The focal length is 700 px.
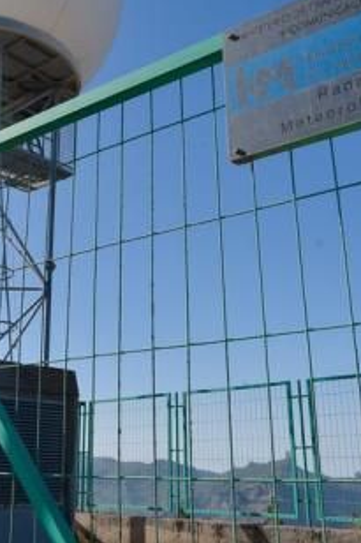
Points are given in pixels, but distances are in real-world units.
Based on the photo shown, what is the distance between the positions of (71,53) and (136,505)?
9400 mm

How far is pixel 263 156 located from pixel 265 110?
11 centimetres

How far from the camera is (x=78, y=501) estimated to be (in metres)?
3.43

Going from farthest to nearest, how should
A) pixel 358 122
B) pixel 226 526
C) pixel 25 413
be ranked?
pixel 226 526
pixel 25 413
pixel 358 122

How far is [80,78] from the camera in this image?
36.1 ft

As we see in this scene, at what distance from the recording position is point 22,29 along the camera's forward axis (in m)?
9.78

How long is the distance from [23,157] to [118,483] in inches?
330

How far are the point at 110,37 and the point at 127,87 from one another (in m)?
10.2

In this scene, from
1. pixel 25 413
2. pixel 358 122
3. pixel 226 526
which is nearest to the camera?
pixel 358 122

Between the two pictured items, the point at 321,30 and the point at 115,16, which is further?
the point at 115,16

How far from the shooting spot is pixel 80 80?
11.0m

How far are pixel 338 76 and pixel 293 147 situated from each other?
186mm

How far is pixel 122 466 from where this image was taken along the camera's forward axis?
202cm

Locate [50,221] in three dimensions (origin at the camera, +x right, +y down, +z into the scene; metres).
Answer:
(-1.88, -0.74, 9.96)

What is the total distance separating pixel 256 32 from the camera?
1.72 m

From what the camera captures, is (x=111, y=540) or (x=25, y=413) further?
(x=111, y=540)

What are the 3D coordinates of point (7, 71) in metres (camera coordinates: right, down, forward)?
(-2.69, -3.13, 10.53)

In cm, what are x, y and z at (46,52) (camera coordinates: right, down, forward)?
(-203, -334, 1026)

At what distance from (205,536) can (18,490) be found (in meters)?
4.35

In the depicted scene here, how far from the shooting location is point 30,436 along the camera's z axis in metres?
5.76

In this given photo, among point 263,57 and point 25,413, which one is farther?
point 25,413

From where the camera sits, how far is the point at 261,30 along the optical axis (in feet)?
5.60

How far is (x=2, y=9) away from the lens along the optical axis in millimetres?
9609
